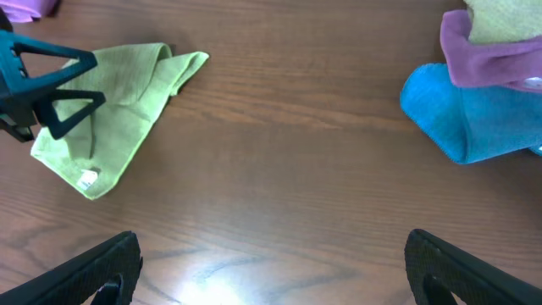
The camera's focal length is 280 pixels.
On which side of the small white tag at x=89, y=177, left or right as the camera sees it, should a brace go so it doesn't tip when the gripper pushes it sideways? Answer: Left.
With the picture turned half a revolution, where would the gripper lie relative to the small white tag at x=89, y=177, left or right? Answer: Left.
